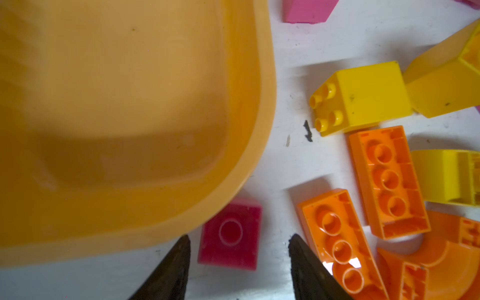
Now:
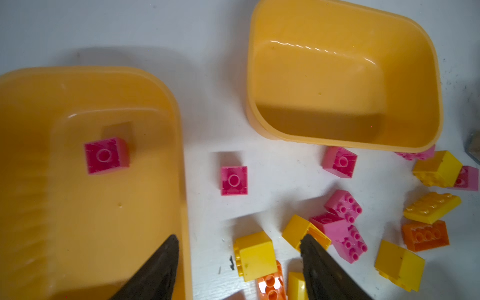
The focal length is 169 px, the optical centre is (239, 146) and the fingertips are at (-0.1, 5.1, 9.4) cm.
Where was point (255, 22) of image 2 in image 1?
out of view
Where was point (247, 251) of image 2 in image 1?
[354, 73]
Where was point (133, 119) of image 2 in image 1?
out of view
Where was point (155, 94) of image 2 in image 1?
out of view
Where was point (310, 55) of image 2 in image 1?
out of view
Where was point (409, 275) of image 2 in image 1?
out of view
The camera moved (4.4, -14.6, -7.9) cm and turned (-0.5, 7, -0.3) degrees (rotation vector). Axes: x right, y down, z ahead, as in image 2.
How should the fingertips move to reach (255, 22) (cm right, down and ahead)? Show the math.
Match in image 1: out of view, so can't triangulate
Depth by eye: about 18.3 cm
Right of the camera: about 1.8 cm
Down from the camera: about -12.5 cm
From the fingertips = (right, down, depth) - fingertips = (1.8, -12.5, 18.3) - (-0.1, 5.1, 9.4) = (1.9, -17.6, 8.9) cm
Between the fingers? no
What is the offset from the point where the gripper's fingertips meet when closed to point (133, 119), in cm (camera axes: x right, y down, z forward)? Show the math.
Match in image 1: out of view, so can't triangulate
Depth by eye: about 20.6 cm
Right of the camera: about -12.8 cm
Down from the camera: about -3.1 cm
From the fingertips = (right, down, depth) - fingertips = (-12.8, -3.1, 20.6) - (-0.1, 5.1, 9.4) = (-12.7, -8.2, 11.2) cm
Between the fingers? no
